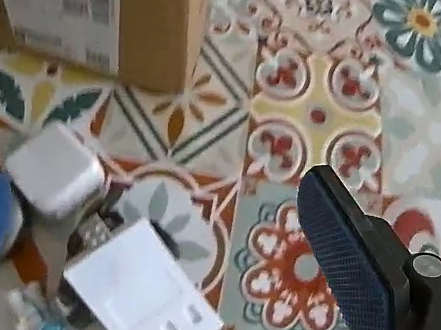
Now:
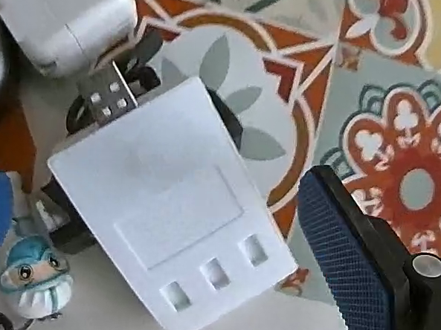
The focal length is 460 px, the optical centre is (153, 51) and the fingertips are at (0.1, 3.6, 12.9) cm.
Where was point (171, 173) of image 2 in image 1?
[137, 270]
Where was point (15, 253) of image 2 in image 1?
out of view
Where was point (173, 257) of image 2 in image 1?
[143, 321]
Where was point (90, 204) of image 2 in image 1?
[88, 293]
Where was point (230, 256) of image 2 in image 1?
[179, 319]
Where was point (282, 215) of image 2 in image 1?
[211, 295]
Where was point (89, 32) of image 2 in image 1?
[76, 191]
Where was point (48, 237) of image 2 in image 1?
[65, 319]
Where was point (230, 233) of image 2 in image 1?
[177, 304]
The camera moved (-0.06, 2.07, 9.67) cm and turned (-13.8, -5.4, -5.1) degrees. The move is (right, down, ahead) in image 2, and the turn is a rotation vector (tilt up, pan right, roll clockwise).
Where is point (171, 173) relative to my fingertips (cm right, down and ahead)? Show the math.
Match in image 1: (137, 270)
Lens distortion: too large to triangulate
Estimated depth ≈ 12.7 cm
Right of the camera = (x - centre x) · depth / focal length = (171 - 153) · 12.7 / 460 = 0.5 cm
Down from the camera = (y - centre y) · depth / focal length = (173 - 51) · 12.7 / 460 = 3.4 cm
Offset = (right, down, depth) - fingertips = (0.5, 3.4, 12.7) - (0.1, 3.6, 12.9) = (0.4, -0.2, -0.2) cm
Between the fingers? yes
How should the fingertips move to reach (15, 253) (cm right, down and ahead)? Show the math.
Match in image 1: out of view, so can't triangulate
Estimated depth ≈ 13.3 cm
Right of the camera ≈ -4.5 cm
Down from the camera ≈ 6.5 cm
Offset = (right, down, depth) - fingertips = (-4.5, 6.5, 13.3) - (0.1, 3.6, 12.9) = (-4.6, 2.9, 0.4) cm
Between the fingers? no
